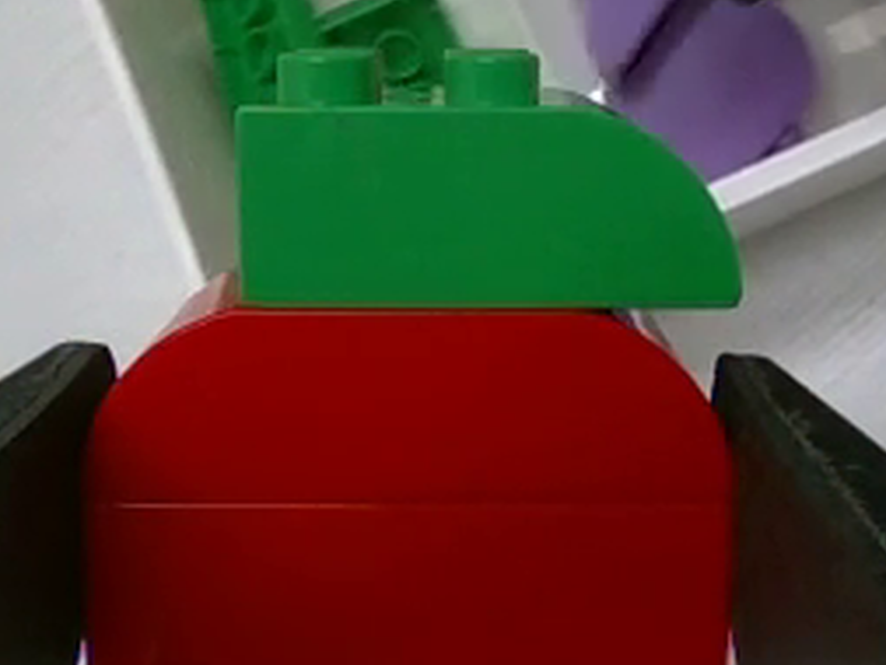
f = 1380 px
A gripper sweeps horizontally across the image from the right edge to the left edge. Which does it pass first, the red lego seen at (334, 495) or the green lego seen at (506, 197)?
the green lego
If a sheet slid horizontally across the camera's lens and covered the red lego seen at (334, 495) before the green lego seen at (506, 197), which side did it come in from, right or left?
left
